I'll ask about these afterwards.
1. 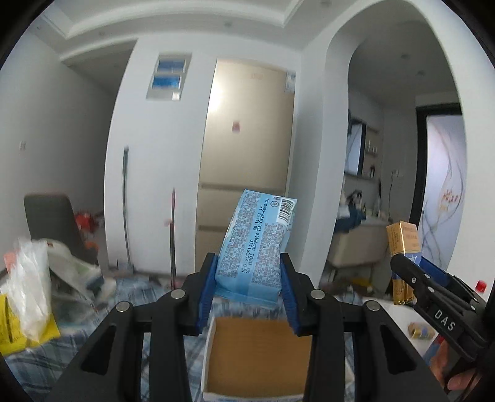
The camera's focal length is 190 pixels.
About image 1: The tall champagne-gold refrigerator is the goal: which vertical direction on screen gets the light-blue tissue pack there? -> up
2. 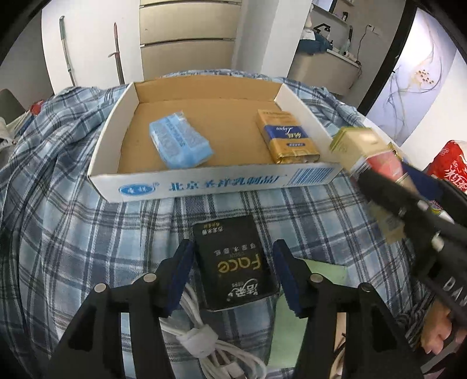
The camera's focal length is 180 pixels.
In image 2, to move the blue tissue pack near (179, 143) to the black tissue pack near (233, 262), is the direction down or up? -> down
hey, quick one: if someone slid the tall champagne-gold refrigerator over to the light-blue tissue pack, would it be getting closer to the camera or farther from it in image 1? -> closer
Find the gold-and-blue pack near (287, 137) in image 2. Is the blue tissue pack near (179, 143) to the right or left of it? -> left
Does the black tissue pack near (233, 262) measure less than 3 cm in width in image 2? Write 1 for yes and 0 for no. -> 0
